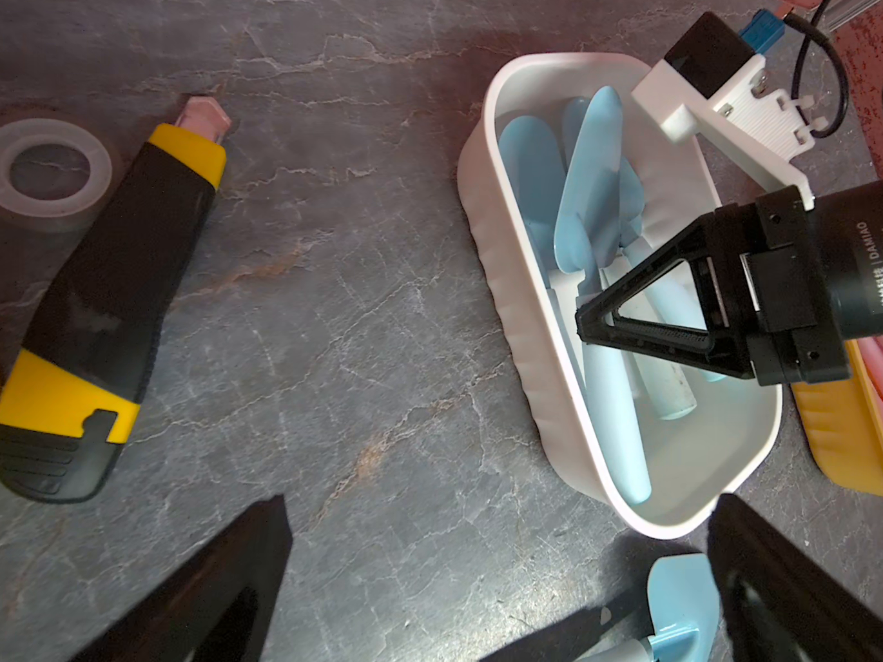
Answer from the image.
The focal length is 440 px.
In the photo, the yellow box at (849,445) is found to the right of the gripper.
Seen from the hand camera, aiming at the tape roll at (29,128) calls for a shift up.
For alignment with the tape roll, the direction of travel is left.
